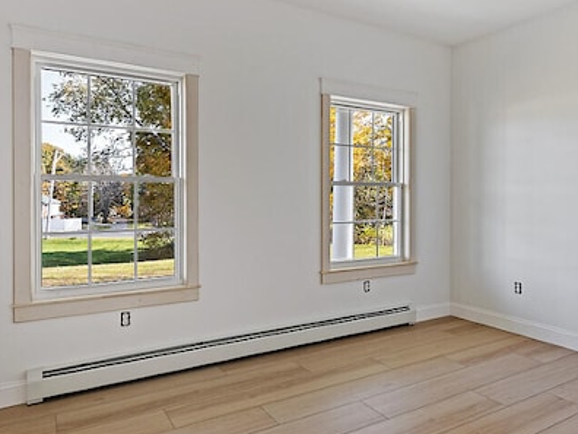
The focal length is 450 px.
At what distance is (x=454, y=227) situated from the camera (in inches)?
193

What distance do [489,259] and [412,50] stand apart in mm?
2256

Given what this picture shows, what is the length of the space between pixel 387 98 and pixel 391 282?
5.95 ft

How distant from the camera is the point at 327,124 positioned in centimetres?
402

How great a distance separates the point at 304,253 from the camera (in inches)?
157

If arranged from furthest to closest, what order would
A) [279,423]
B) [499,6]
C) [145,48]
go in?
[499,6] → [145,48] → [279,423]

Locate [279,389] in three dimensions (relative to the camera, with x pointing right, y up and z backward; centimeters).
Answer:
(-6, -114, -307)

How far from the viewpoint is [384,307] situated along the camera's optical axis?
4436 mm

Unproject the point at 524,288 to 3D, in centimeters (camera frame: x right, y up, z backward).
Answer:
(221, -66, -423)

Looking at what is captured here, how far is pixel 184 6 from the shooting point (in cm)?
335

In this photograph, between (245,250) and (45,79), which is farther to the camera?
(245,250)

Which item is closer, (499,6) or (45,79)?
(45,79)

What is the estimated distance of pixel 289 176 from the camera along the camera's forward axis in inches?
152

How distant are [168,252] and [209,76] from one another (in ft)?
4.50

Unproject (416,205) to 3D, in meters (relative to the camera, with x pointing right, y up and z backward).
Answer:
(1.32, 0.13, -4.67)

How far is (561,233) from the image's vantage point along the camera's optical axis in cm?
391

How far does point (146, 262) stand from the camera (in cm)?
339

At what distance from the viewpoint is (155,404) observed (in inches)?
113

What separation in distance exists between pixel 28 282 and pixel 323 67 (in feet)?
9.28

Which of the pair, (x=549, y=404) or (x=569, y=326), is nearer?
(x=549, y=404)

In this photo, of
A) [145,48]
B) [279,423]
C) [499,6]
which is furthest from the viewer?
[499,6]

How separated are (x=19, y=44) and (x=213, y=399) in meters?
2.52

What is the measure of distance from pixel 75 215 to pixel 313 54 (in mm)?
2335
